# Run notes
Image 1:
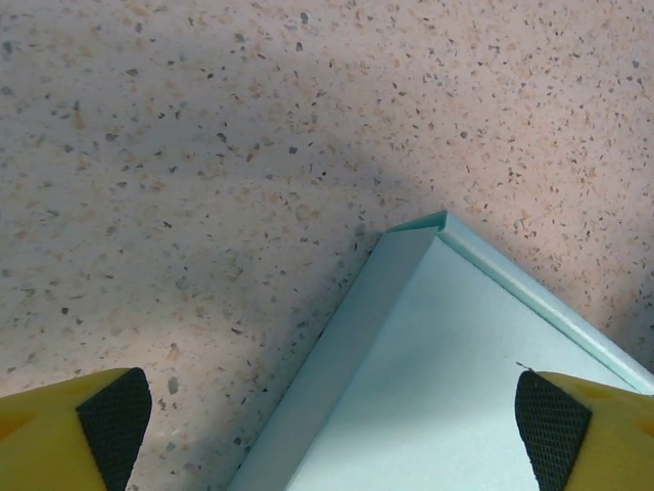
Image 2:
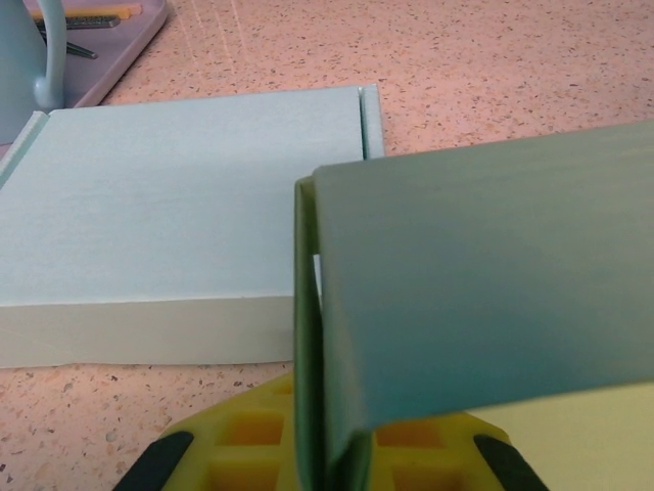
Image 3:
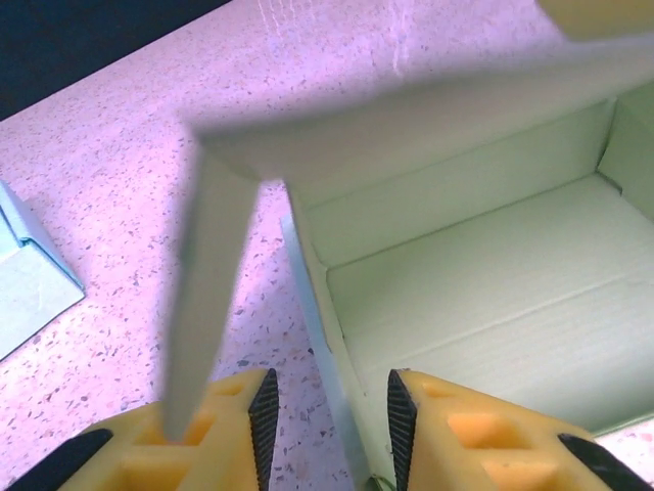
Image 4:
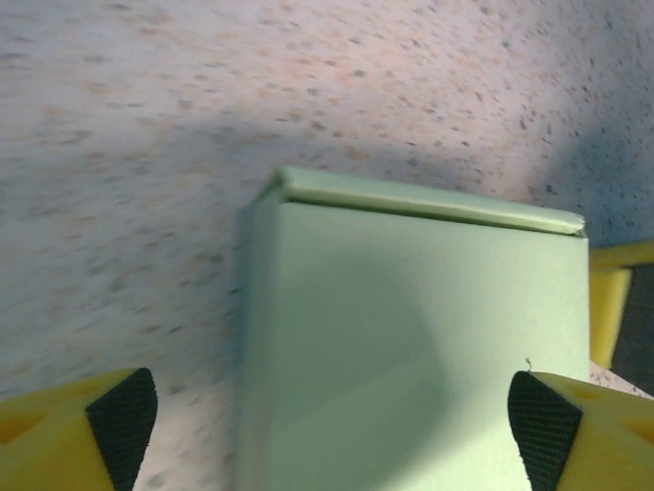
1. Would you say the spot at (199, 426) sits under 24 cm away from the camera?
yes
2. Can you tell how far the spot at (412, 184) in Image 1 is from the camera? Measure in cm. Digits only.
16.0
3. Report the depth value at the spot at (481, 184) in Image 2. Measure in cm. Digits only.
7.3
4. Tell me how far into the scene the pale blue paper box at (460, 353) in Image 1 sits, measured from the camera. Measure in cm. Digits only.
12.2
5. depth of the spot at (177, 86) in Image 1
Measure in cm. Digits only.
13.8
